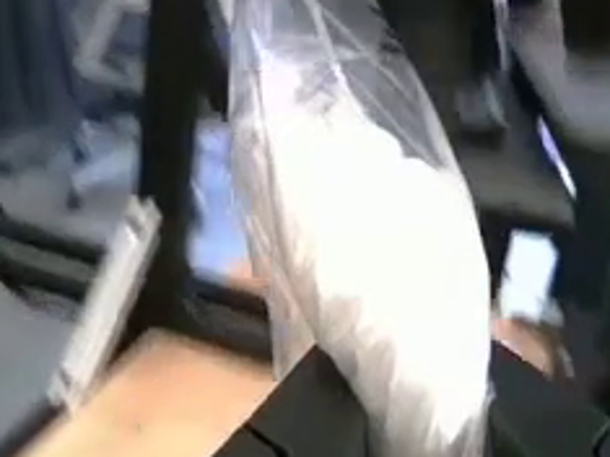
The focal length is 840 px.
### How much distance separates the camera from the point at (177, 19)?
54.5 cm, roughly.

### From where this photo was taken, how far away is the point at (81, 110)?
Roughly 308.6 cm from the viewpoint.

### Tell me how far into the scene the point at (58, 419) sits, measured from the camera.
56.3 cm, roughly.

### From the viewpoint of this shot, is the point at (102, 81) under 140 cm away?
no

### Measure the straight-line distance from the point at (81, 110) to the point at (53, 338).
I get 257.6 cm.

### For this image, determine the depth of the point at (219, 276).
Roughly 69.0 cm.

